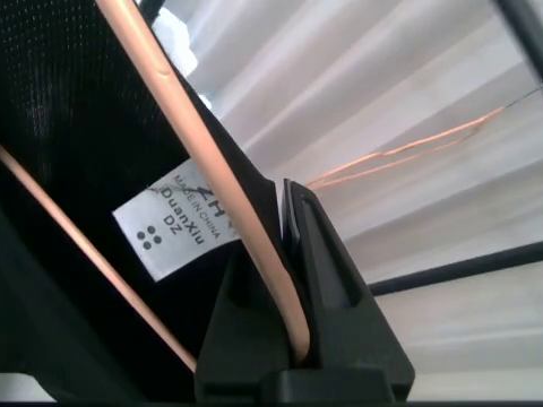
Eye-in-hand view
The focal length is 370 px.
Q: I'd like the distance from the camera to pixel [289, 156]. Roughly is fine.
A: 53 inches.
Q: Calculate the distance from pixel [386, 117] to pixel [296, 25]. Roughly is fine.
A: Estimated: 17 inches.
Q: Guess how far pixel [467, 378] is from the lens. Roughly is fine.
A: Its depth is about 42 inches.
